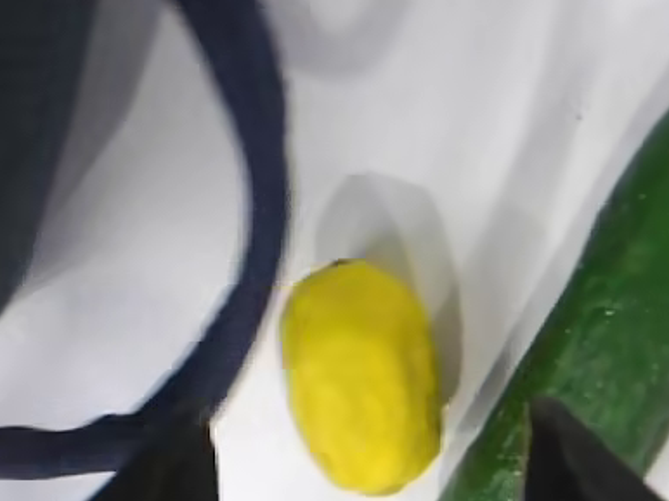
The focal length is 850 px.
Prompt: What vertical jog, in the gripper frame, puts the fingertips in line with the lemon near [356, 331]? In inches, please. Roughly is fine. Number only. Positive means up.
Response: -2

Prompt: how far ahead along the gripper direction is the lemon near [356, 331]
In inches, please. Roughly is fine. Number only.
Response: 5

